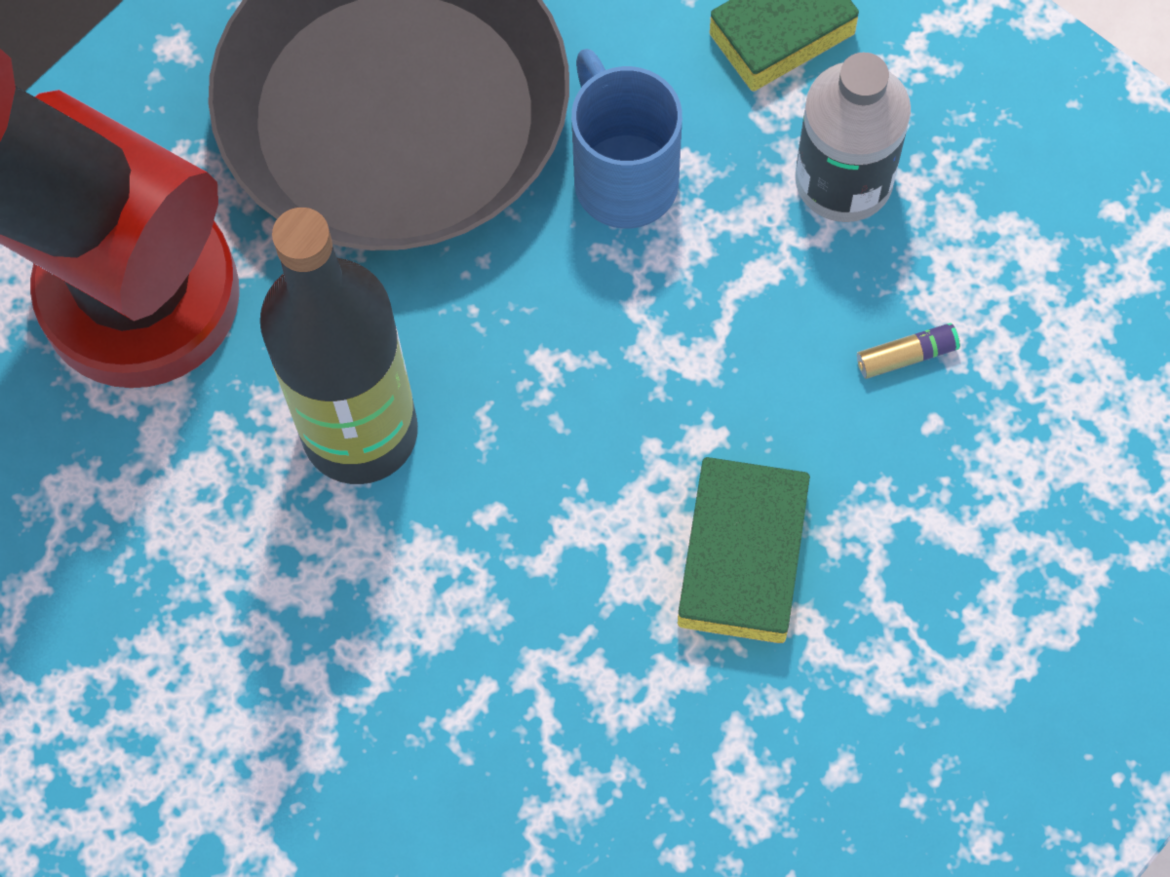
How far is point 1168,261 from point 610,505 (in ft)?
1.33

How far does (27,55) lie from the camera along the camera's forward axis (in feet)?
6.42

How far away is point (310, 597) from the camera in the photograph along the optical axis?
150.5 centimetres

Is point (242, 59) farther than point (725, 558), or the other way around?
point (242, 59)

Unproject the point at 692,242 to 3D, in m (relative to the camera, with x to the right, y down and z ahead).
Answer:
(0.072, -0.131, 1.585)

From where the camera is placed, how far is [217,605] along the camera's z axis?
1.50 m

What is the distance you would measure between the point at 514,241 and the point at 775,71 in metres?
0.21

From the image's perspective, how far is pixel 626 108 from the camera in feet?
5.16

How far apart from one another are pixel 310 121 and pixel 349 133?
0.03 meters

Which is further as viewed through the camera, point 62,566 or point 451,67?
point 451,67

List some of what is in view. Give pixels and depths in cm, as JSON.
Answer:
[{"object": "sponge", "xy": [743, 550], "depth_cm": 148.0}]

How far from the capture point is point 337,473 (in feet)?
4.96

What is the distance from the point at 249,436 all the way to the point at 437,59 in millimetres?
296

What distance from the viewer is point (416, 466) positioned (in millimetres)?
1534

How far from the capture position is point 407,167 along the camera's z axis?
1602mm

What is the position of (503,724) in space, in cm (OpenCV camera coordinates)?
(-5.0, 17.7, 147.5)

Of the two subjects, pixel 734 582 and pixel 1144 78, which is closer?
pixel 734 582

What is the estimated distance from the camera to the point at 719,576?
4.837 feet
